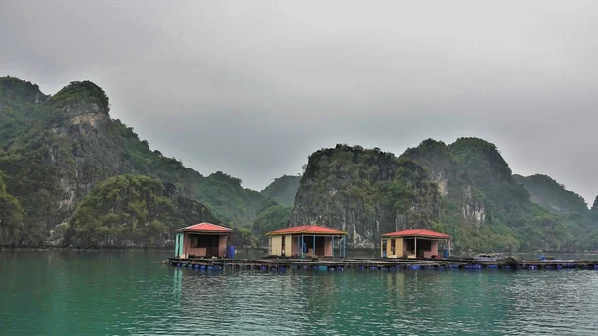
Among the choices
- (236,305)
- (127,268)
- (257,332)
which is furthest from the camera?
(127,268)

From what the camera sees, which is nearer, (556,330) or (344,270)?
(556,330)

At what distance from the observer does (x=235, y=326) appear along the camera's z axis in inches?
792

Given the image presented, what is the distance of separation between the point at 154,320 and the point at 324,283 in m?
17.2

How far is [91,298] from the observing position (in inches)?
1058

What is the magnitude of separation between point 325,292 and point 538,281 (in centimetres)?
2224

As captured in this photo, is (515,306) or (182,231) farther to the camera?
(182,231)

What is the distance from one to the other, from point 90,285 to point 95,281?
2921 millimetres

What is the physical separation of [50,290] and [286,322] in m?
16.7

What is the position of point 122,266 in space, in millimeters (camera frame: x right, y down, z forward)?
(-18965, 10578, 53250)

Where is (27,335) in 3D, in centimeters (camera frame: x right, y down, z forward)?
(-970, 598, 1773)

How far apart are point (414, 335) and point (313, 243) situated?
1472 inches

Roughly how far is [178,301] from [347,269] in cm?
2625

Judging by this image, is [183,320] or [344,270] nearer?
[183,320]

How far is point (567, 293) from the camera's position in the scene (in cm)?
3366

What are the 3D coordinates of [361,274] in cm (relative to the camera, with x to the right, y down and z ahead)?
(565, 967, 4506)

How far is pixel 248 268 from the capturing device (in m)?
48.7

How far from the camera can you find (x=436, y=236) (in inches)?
2313

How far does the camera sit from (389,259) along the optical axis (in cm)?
5794

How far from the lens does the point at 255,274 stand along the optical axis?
144ft

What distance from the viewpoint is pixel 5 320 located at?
20078 mm

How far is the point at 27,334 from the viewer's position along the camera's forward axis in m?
17.9

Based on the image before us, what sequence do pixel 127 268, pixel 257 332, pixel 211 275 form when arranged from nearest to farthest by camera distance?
1. pixel 257 332
2. pixel 211 275
3. pixel 127 268
